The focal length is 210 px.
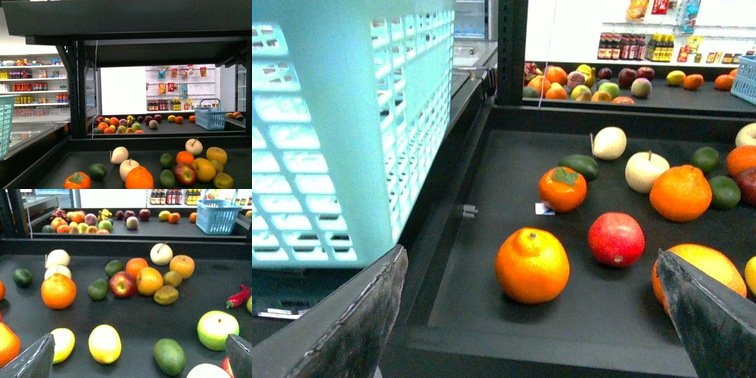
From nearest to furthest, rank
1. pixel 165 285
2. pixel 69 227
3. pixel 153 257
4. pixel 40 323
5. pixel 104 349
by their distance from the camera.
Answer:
pixel 104 349 → pixel 40 323 → pixel 165 285 → pixel 153 257 → pixel 69 227

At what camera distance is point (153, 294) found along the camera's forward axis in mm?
678

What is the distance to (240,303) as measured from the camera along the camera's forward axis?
0.630 metres

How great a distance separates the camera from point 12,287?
0.735m

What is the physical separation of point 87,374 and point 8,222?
923 millimetres

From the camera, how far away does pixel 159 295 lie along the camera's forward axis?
0.637m

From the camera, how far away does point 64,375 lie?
0.409 metres

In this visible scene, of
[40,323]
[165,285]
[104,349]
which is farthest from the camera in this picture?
[165,285]

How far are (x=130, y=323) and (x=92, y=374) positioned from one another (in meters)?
0.190

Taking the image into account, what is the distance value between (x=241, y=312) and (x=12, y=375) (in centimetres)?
65.3

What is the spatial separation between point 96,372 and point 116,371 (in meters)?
0.040

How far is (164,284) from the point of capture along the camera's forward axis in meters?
0.719

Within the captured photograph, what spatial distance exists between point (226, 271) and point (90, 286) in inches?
21.62

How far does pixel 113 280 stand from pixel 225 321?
0.344 meters

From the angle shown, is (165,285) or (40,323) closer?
(40,323)

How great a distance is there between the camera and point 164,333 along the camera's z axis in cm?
53.1

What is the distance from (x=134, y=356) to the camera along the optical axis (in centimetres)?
45.5

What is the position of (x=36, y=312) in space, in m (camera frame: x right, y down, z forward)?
(-0.262, 0.086, 0.607)

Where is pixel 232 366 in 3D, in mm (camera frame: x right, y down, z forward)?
(49, 38, 94)

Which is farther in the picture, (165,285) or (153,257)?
(153,257)

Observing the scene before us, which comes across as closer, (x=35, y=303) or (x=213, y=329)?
(x=213, y=329)

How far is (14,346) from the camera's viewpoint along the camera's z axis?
406 mm

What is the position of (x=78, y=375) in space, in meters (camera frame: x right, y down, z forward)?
(-0.095, 0.185, 0.410)
